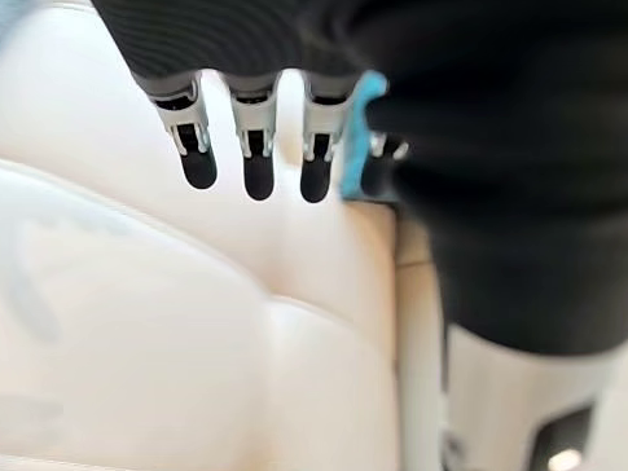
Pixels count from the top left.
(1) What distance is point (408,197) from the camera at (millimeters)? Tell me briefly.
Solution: Looking through the camera, point (408,197) is about 72mm away.
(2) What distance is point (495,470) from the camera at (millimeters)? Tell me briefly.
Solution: Looking through the camera, point (495,470) is about 76mm away.
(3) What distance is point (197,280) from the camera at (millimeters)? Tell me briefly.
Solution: Looking through the camera, point (197,280) is about 382mm away.
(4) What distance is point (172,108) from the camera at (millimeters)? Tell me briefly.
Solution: Looking through the camera, point (172,108) is about 131mm away.
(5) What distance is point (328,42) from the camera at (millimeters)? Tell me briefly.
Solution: Looking through the camera, point (328,42) is about 69mm away.
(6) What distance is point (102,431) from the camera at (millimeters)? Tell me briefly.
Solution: Looking through the camera, point (102,431) is about 265mm away.
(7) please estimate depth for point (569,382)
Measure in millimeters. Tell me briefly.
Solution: The range from the camera to point (569,382) is 67mm.
